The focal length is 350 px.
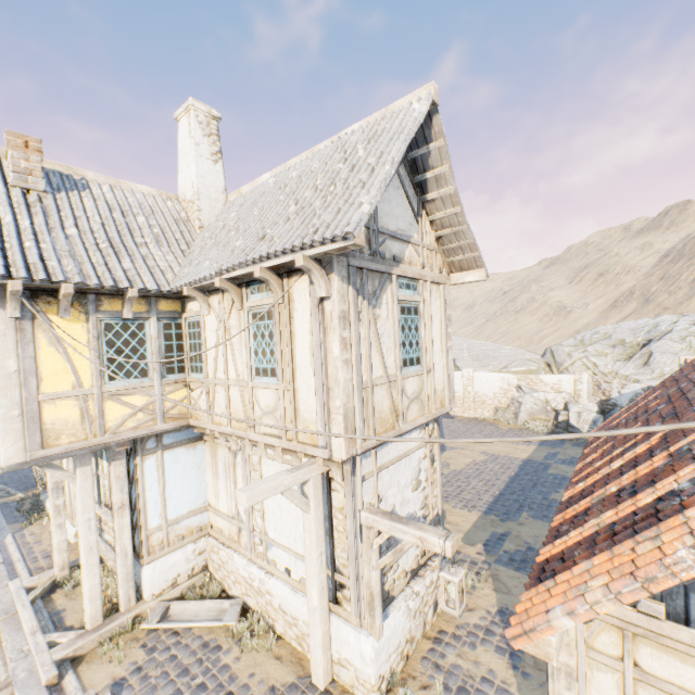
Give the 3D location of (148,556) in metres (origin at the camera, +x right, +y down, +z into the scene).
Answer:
(-4.44, 4.66, 7.75)

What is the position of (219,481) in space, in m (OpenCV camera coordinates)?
(-3.10, 3.26, 8.45)

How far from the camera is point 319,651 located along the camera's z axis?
225 inches

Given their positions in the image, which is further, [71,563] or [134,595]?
[71,563]

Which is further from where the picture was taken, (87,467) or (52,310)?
(87,467)

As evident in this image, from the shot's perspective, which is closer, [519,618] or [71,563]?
[519,618]

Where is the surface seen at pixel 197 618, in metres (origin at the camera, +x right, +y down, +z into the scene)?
(-3.15, 5.68, 7.28)

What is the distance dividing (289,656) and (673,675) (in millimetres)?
5826

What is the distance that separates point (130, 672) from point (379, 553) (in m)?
4.99

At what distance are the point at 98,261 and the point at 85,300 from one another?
0.79m

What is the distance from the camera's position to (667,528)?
9.34 ft

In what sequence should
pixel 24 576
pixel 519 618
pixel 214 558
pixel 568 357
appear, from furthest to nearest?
pixel 568 357
pixel 24 576
pixel 214 558
pixel 519 618

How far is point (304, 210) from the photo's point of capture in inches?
224

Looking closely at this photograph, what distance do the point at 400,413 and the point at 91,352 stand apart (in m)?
5.90

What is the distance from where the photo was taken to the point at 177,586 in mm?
8008

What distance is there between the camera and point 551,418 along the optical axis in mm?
19938

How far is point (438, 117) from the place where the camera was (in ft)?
20.4

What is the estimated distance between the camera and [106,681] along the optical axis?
6.09 m

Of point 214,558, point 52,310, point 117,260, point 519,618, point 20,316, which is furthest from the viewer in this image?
point 214,558

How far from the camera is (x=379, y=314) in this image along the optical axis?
589 centimetres

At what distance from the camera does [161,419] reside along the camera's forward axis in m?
7.46

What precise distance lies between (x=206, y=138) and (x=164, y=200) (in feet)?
6.85

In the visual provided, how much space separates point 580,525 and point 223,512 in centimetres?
744
